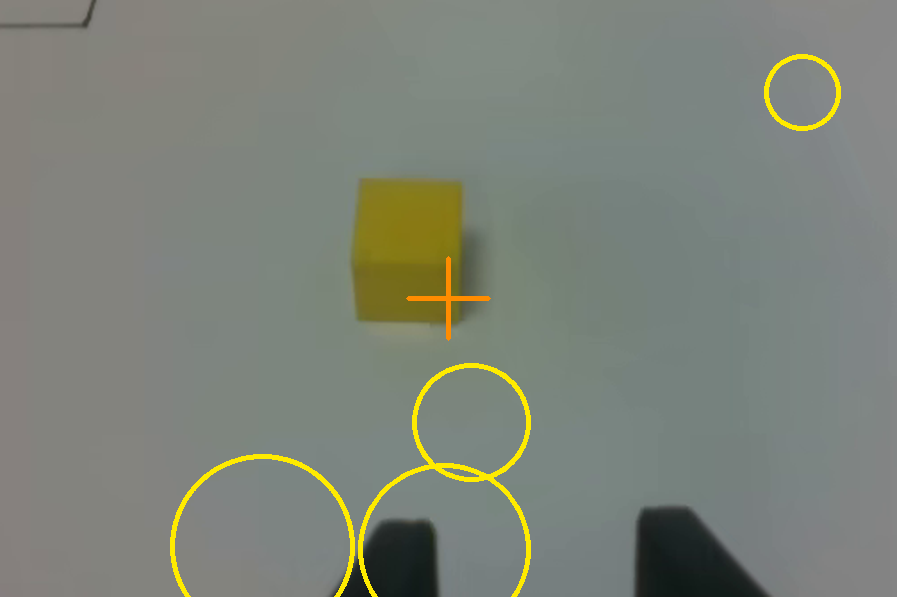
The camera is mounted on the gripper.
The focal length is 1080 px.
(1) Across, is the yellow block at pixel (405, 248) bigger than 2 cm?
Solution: Yes
